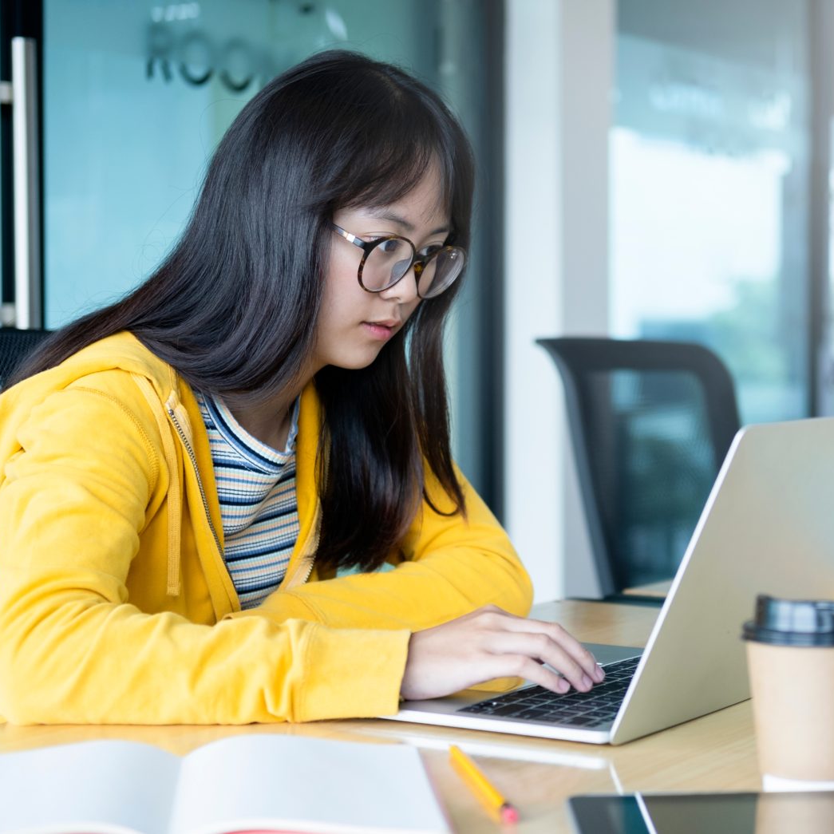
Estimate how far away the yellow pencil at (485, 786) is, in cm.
69.8
